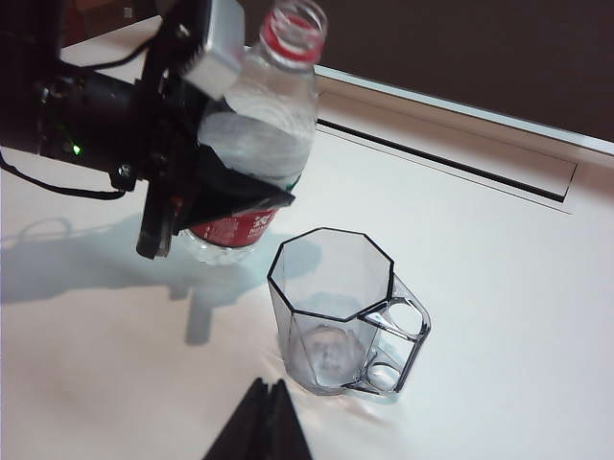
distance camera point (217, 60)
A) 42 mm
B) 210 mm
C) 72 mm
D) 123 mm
B)
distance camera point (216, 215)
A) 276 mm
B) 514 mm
A)
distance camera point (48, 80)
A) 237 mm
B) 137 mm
A)
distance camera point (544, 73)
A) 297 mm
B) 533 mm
B)
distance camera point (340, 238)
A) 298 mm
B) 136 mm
A)
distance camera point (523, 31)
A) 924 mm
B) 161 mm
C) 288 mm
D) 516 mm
D)
